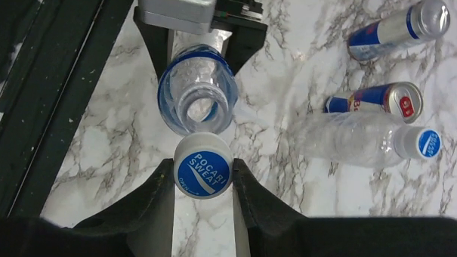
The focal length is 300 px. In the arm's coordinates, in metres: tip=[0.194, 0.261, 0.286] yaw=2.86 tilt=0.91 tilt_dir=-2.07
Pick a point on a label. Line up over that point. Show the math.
Label: at (204, 171)
Spot straight below the gripper: (205, 167)
Gap right in the image ~ -0.002 m
Gap up in the image ~ -0.002 m
Image right, in the arm's axes = (cos(yaw), sin(yaw)) = (cos(2.86), sin(2.86)) = (-0.961, 0.278)
Image up, in the arm's axes = (-sin(yaw), cos(yaw)) = (-0.278, -0.961)
Move = gap right * image right + gap up * image up = -0.002 * (-0.961, 0.278) + (-0.002) * (-0.278, -0.961) = (0.002, 0.001) m
New position = tip + move = (0.194, 0.261) + (0.002, 0.001) = (0.196, 0.262) m
Length of the move = sqrt(0.002**2 + 0.001**2) = 0.002 m
Lined up before the move (within 0.02 m)? 0.002 < 0.02, so yes
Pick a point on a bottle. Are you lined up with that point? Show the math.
Bottle: at (377, 140)
Spot straight below the gripper: (205, 167)
Gap right in the image ~ 0.198 m
Gap up in the image ~ 0.006 m
Image right, in the arm's axes = (cos(yaw), sin(yaw)) = (cos(2.86), sin(2.86)) = (-0.961, 0.278)
Image up, in the arm's axes = (-sin(yaw), cos(yaw)) = (-0.278, -0.961)
Move = gap right * image right + gap up * image up = 0.198 * (-0.961, 0.278) + 0.006 * (-0.278, -0.961) = (-0.192, 0.049) m
New position = tip + move = (0.194, 0.261) + (-0.192, 0.049) = (0.002, 0.310) m
Length of the move = sqrt((-0.192)**2 + 0.049**2) = 0.198 m
Lined up (within 0.02 m)? 0.198 >= 0.02, so no
